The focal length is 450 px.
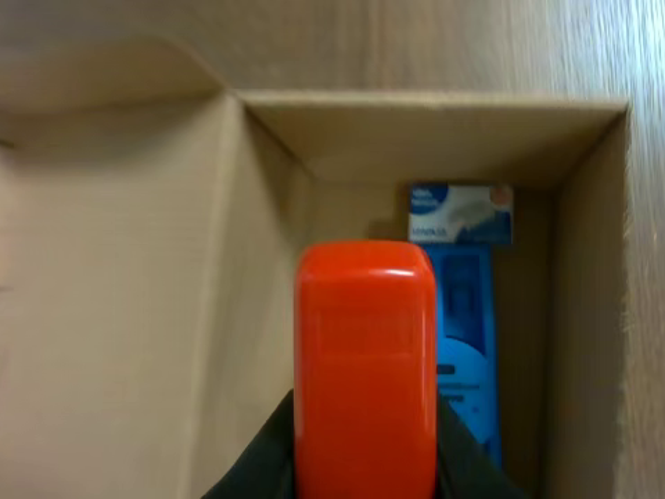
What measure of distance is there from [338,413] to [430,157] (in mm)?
159

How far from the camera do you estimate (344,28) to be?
0.271m

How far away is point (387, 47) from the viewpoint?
10.32 inches

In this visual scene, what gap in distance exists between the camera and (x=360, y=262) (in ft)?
0.200

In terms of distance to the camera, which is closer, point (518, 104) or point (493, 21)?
point (518, 104)

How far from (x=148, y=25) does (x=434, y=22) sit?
188mm

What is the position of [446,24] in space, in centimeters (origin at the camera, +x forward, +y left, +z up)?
(25.5, -6.6, 13.0)

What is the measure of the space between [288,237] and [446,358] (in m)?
0.102

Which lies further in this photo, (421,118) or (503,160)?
(503,160)

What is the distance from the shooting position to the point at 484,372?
0.201 metres

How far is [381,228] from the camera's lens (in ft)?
0.819

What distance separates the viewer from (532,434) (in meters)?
0.216

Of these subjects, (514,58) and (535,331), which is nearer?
(535,331)

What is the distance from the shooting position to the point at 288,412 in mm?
81

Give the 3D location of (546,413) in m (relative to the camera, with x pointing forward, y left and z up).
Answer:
(0.213, -0.106, -0.081)

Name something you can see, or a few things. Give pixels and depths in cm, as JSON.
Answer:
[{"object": "blue packet", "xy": [466, 319], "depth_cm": 20.9}, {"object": "orange block", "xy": [365, 348], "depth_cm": 5.9}]

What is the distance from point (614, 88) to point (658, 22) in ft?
0.140

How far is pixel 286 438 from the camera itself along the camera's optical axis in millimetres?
72
